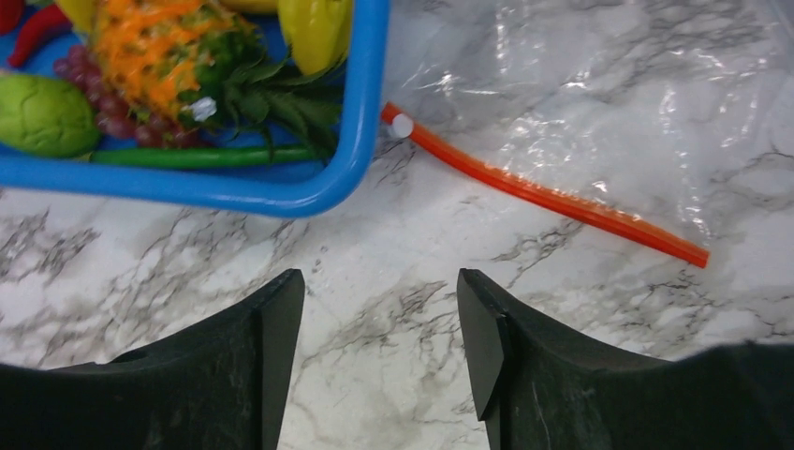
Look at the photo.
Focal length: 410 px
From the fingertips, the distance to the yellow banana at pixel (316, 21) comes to 192 mm.
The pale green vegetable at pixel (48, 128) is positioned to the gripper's left.
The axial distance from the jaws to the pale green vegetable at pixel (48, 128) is 172 mm.
